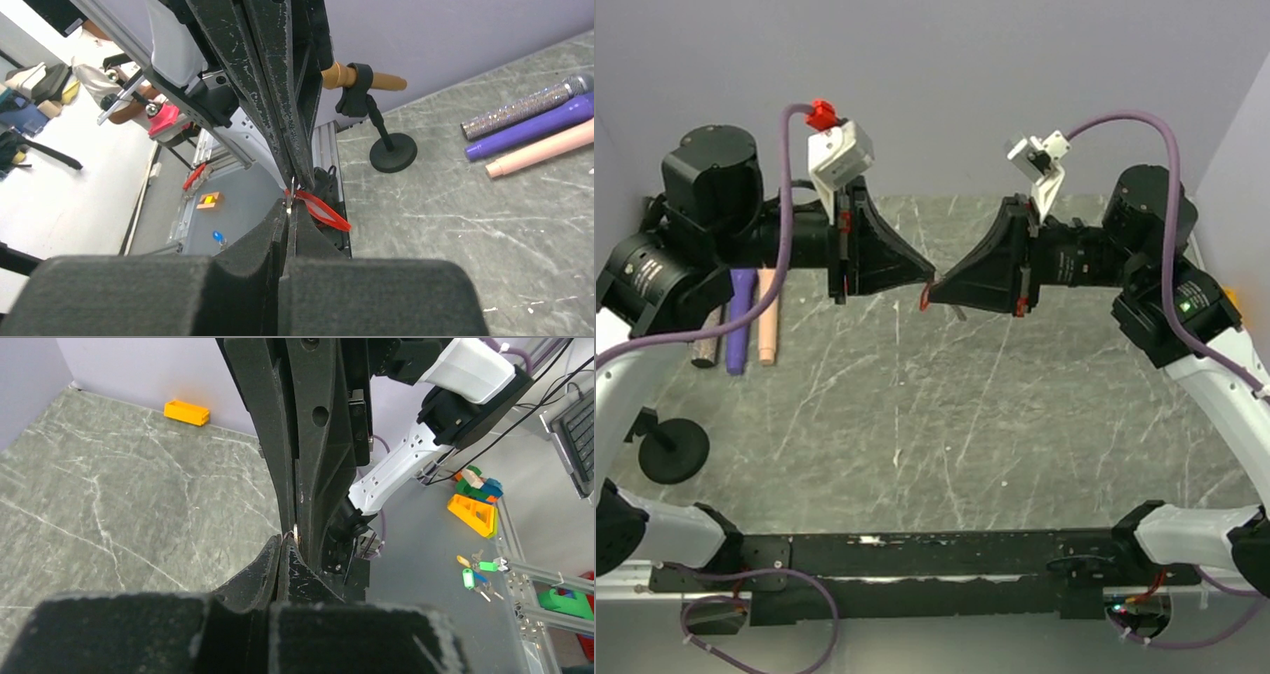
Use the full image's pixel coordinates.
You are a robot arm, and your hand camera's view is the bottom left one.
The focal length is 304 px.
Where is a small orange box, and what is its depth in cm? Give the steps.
Location: (187, 410)
Edge pixels: (164, 406), (209, 418)
Size in pixels = √((209 - 164)² + (418 - 406)²) = 47 px
Real size ≈ 11.6 cm
Distance = focal length · real size / size in pixels = 304 · 11.6 / 47 = 75.0 cm
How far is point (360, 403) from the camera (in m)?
0.167
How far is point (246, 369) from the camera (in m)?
0.144
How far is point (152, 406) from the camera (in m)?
0.840
